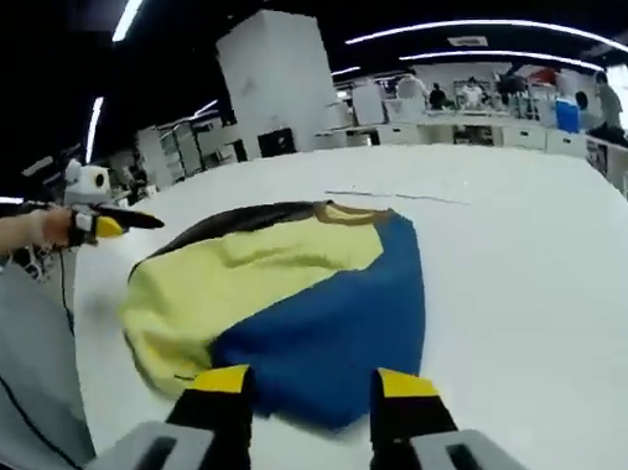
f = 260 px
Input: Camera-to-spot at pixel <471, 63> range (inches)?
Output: The spot at pixel <471, 63> is at a depth of 160.0 inches.
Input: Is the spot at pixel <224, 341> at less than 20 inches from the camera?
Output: Yes.
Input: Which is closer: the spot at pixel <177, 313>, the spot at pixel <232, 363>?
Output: Of the spot at pixel <232, 363> and the spot at pixel <177, 313>, the one nearer the lens is the spot at pixel <232, 363>.
